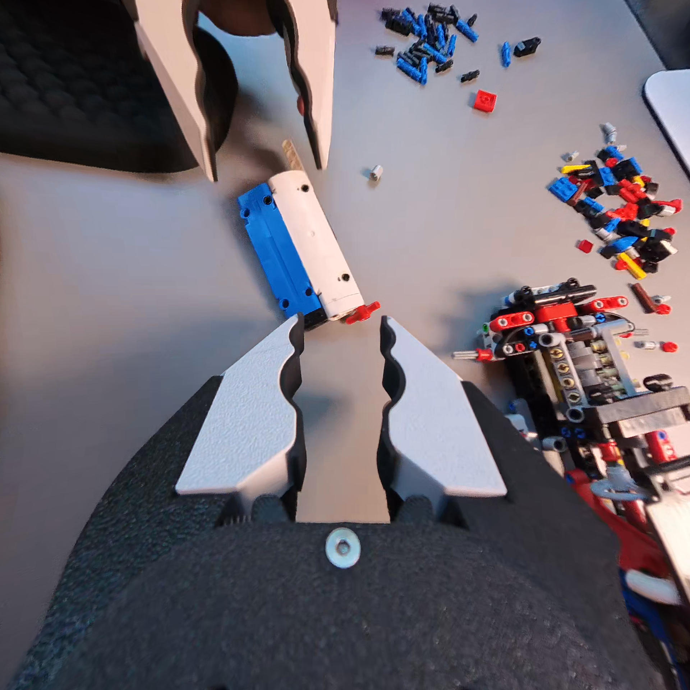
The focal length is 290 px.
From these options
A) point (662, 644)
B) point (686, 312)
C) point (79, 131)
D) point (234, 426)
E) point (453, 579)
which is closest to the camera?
point (453, 579)

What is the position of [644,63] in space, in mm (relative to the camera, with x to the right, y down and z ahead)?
(285, -268, 276)

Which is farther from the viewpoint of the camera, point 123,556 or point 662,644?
point 662,644

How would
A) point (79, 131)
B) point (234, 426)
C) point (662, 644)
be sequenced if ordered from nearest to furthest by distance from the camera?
1. point (234, 426)
2. point (662, 644)
3. point (79, 131)

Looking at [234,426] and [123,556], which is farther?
[234,426]

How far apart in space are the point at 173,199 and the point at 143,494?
0.667 ft

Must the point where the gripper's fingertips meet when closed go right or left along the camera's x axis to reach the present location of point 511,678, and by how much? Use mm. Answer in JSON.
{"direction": "right", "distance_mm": 21}

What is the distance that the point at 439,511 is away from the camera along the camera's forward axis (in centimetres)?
6.6

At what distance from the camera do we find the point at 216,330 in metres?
0.179

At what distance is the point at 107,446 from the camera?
0.518 ft

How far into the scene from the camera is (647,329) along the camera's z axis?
0.611ft

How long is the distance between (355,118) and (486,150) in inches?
4.25

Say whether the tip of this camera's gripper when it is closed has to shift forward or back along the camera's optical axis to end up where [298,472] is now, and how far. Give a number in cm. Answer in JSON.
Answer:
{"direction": "back", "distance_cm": 7.4}

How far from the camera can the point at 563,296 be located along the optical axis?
166 millimetres

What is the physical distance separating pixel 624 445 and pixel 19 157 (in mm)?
402

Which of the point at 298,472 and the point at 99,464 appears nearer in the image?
the point at 298,472

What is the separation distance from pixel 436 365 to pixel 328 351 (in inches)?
3.65

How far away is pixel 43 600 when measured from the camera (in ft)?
0.455

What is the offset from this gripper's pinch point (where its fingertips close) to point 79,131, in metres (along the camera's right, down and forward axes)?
(-0.168, -0.120, 0.030)

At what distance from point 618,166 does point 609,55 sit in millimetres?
139

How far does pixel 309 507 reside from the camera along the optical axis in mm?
160

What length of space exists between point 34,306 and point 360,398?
0.202m

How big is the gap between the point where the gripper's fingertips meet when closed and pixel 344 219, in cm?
9.2

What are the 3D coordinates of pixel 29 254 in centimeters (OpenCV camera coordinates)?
(-19.6, -5.6, 17.9)

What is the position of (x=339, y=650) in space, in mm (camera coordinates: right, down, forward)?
(-1, 41, 39)

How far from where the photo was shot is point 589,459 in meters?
0.152

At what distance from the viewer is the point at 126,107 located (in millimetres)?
189
